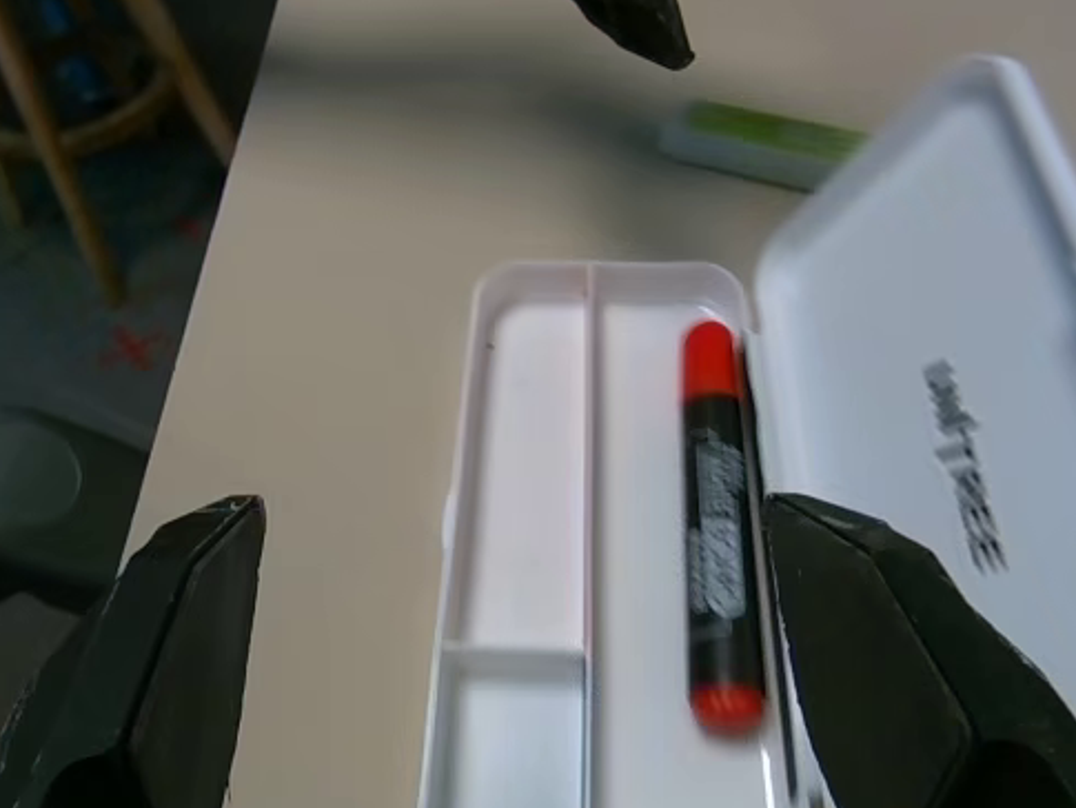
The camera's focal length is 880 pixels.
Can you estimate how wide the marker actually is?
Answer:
1.6 cm.
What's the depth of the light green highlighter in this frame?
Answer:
30.5 cm.
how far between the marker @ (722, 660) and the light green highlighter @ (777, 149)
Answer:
19.3 cm.
